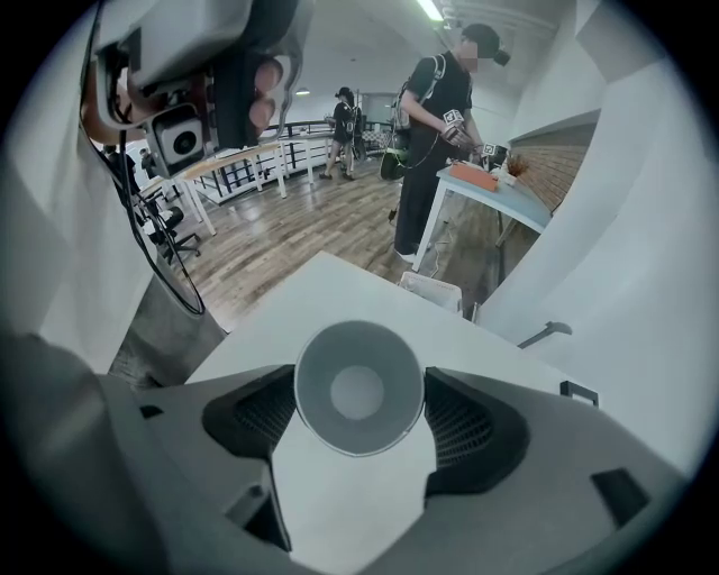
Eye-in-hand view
Work out how far the point at (446,302) is from the camera's viewpoint. Answer in cm. 98.0 cm
Tell me the distance between the camera and the point at (481,371). Answer in cm. 16.2 cm
Between the cup at (358,388) and the point at (500,302), what's closest to the camera? the cup at (358,388)
Could you estimate how far the point at (255,302) is from the camera? Answer in cm. 106.4 cm
How much distance separates the camera from the point at (312,188)? Answer in cm. 233.2 cm
Compute the depth of the point at (292,380) in camera coordinates. Answer in cm. 7.9 cm
